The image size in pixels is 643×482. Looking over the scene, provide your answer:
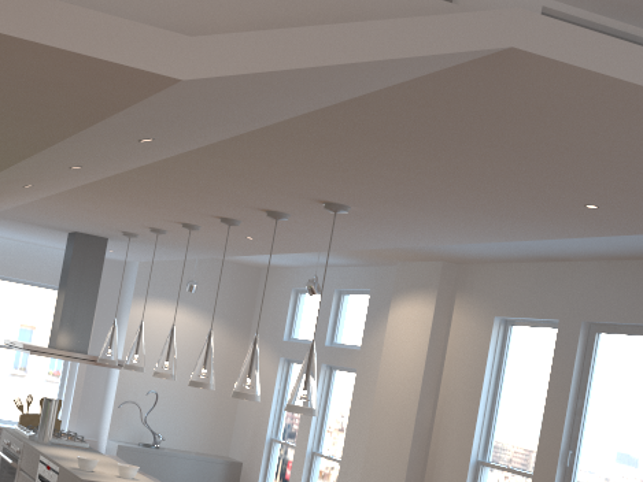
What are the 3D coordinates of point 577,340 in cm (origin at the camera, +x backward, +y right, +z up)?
(-755, 156, -61)

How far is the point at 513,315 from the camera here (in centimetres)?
824

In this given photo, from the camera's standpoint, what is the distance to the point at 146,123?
11.0ft

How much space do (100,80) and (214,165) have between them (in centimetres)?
255

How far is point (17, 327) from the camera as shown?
12.2 m

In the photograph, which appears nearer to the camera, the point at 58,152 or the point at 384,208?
the point at 58,152

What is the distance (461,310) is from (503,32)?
619 centimetres

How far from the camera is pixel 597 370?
7.44 m

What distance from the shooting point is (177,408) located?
12.2 metres

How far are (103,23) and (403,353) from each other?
7027 mm

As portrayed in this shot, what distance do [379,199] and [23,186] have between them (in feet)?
5.68

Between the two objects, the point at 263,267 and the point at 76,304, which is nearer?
the point at 76,304

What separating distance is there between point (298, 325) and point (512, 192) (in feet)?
23.5

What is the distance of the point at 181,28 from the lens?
2.60 m

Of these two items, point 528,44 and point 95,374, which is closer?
point 528,44

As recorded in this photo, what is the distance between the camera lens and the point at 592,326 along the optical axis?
754cm

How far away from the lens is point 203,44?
2.48 meters

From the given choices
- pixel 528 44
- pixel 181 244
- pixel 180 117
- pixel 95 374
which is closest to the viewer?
pixel 528 44

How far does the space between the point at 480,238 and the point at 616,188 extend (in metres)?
1.87

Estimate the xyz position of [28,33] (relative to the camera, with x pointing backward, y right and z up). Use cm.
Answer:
(-234, -56, 40)

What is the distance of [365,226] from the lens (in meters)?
6.33

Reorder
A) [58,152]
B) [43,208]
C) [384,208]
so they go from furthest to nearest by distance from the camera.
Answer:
1. [43,208]
2. [384,208]
3. [58,152]

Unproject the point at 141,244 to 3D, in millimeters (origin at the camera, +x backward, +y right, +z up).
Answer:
(-9837, -1461, -27)
